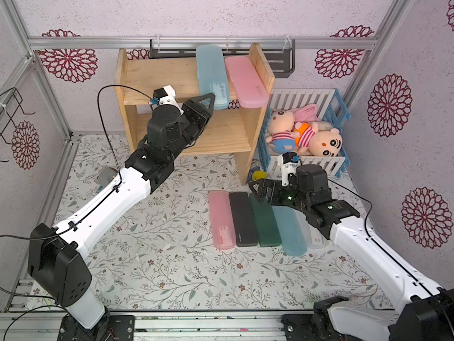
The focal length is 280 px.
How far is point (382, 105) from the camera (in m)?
0.97
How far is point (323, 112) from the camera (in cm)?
118.7
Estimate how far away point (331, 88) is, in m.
1.12
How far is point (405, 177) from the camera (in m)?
0.86
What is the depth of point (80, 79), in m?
1.07
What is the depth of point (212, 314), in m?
0.78
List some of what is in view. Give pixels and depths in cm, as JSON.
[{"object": "dark grey pencil case", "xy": [245, 223], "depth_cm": 94.3}, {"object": "cartoon boy plush doll", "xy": [309, 139], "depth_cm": 105.5}, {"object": "pink rabbit plush doll", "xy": [281, 138], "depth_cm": 105.9}]
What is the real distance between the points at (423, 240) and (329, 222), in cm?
46.6
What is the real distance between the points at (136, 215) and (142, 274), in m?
0.21
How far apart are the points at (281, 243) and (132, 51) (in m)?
0.83
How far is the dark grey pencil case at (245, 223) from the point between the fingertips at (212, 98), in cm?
46.2
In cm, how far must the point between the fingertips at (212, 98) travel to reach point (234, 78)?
10.5
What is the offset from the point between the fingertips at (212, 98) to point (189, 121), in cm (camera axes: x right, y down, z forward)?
-5.9, 6.7, -7.7
